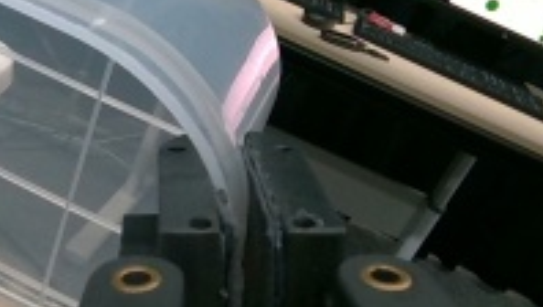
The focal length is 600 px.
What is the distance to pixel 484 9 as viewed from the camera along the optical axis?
1.435 meters

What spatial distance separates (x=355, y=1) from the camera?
1.524 metres

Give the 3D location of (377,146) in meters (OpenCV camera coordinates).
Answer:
(0.316, -0.022, 1.921)

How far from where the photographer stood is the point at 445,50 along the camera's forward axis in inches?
56.98

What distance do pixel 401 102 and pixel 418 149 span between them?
868 mm

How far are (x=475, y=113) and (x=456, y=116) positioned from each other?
3.31 inches

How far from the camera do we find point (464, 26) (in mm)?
1546

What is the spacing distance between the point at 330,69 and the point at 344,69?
0.071ft

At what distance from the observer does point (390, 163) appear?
192.6cm

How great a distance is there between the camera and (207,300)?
0.266 feet

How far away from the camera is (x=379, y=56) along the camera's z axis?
3.875 ft

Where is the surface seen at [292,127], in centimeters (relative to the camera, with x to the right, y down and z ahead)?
(5.6, -8.2, 189.2)

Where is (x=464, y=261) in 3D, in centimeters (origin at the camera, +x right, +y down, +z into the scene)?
(65.1, 37.2, 219.1)

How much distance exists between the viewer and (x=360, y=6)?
1.526m

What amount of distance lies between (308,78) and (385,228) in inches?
32.08

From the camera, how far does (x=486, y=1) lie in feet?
4.682

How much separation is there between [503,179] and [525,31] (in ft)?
2.351
